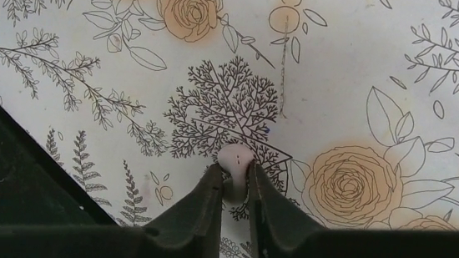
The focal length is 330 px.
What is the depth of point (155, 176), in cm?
16.9
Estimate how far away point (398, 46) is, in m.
0.127
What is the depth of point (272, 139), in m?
0.149
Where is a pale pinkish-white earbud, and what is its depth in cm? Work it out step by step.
Position in the image: (234, 157)
Opposite edges: (235, 144), (235, 202)
Size in the image = 202 - 144 = 58 px
Actual size ≈ 2.8 cm
Distance from the camera = focal length × actual size / size in the image = 330 × 2.8 / 58 = 15.9 cm
